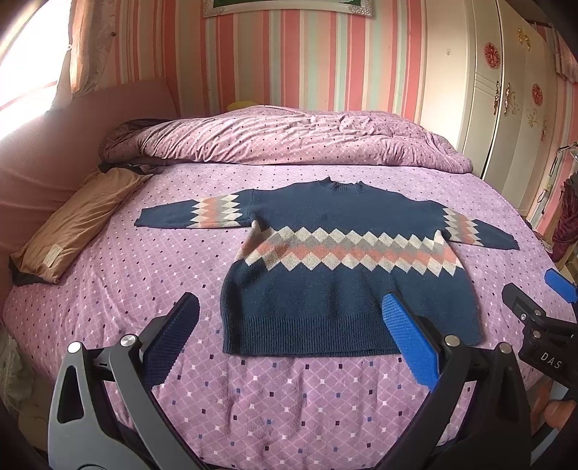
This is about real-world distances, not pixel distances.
How far is pixel column 367, row 398 to pixel column 162, row 243? Reply in plain English.
About 585 millimeters, straight-line.
What distance is pixel column 346, row 330 from the camera at? Reply in plain English.
Maybe 343 millimeters.
What distance separates pixel column 369, row 169 from pixel column 268, row 185? Reply in plain English.
Close to 456 millimeters.
How far away does pixel column 125, row 307 sit from the point where this was shot? Reply in plain English.
That's 358 millimeters.
quick check: pixel column 162, row 243 or pixel column 367, row 398 closer to cam? Reply in plain English.
The nearer one is pixel column 367, row 398.
depth from camera for pixel column 369, row 169
Reply in plain English.
911 millimeters from the camera.
which is deeper pixel column 268, row 185 or pixel column 307, row 312
Reply in plain English.
Pixel column 268, row 185 is deeper.
Straight-line distance, pixel column 346, row 330 to pixel column 307, row 312? Reply in plain English.
It's about 77 millimeters.
